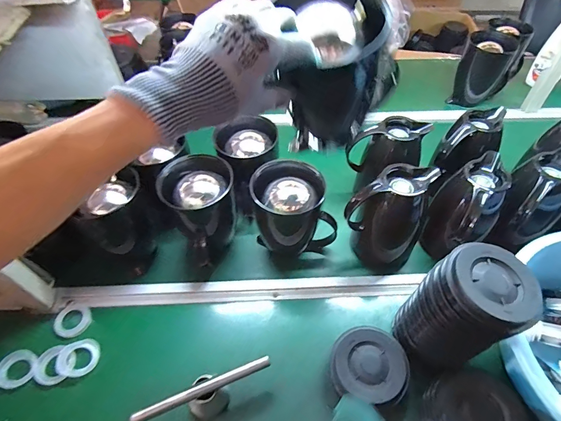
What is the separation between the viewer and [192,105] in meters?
0.269

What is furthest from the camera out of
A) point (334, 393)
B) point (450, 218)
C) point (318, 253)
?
point (318, 253)

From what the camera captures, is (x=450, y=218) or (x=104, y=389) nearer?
(x=104, y=389)

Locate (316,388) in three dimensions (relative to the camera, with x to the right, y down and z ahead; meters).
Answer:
(0.059, 0.289, 0.546)

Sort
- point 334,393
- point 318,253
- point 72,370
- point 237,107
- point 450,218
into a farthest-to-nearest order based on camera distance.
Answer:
point 318,253 > point 450,218 > point 72,370 > point 334,393 > point 237,107

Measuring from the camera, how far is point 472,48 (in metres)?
0.931

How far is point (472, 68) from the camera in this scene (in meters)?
0.948

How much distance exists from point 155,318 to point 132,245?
14.8cm

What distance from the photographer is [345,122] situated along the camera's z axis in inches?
17.25

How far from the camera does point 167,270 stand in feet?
2.225

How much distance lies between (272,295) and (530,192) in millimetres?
500

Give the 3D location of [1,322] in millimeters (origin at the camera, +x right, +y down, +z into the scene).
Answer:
(-480, 194, 606)

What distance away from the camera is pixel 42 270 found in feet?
2.007

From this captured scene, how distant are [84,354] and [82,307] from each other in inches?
3.53

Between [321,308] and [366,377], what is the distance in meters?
0.151

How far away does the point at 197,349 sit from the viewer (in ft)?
1.977

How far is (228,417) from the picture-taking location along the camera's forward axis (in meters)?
0.532

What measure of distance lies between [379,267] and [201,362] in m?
0.383

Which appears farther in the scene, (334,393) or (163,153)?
(163,153)

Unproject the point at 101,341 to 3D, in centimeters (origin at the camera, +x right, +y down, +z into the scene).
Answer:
(-31.1, 22.8, 60.2)

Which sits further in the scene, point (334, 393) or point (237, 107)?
point (334, 393)

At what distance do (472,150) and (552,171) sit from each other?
14.1 centimetres

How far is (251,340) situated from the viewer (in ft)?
1.993
